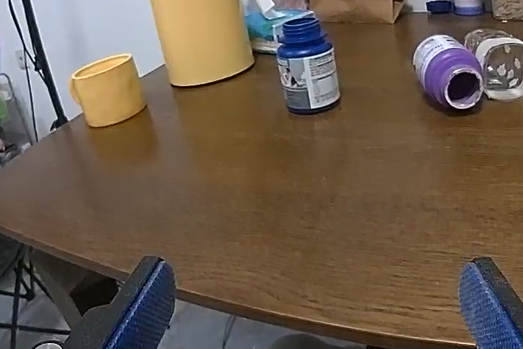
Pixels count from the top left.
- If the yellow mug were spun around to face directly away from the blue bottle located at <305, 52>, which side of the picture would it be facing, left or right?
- left
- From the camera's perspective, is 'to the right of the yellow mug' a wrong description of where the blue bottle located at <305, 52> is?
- no
